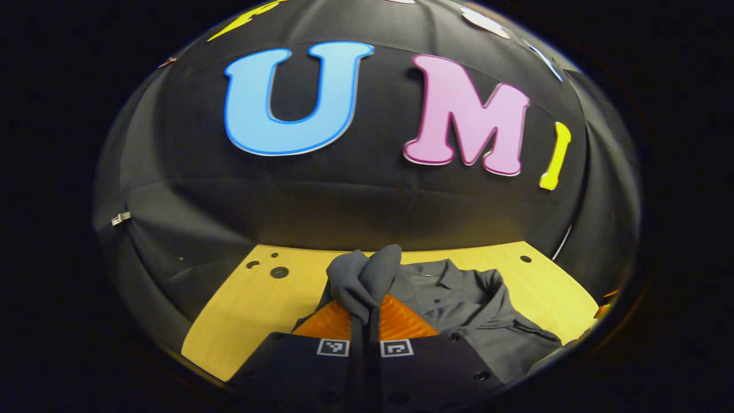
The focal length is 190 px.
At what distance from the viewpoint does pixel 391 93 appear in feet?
1.00

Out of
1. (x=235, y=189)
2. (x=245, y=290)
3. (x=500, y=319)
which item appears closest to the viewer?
(x=500, y=319)

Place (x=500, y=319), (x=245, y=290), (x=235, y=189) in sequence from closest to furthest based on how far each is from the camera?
(x=500, y=319) → (x=245, y=290) → (x=235, y=189)

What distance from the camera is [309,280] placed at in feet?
1.35

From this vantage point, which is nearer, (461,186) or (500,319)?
(500,319)

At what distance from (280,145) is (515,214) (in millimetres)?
738

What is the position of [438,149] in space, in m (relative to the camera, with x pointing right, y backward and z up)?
(0.163, -0.366, 0.153)

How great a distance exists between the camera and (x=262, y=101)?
277 millimetres

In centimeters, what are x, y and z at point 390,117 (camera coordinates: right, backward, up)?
(5.2, -33.3, 21.8)

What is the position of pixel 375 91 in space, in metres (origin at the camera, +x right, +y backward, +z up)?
(0.019, -0.302, 0.277)

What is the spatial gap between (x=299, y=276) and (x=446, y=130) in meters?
0.53

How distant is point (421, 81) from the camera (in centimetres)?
28.8

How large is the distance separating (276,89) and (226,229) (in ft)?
1.60

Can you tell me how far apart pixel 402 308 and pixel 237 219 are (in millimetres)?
538

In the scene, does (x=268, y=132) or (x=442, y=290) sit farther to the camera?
(x=442, y=290)

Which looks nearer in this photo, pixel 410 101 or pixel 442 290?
pixel 410 101

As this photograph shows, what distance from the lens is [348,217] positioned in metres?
0.47

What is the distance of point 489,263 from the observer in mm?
481

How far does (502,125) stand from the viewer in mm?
325

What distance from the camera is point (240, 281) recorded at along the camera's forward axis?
1.189 feet

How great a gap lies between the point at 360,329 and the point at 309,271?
0.41 metres

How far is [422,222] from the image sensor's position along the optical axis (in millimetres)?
489

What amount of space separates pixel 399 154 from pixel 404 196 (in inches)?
4.69
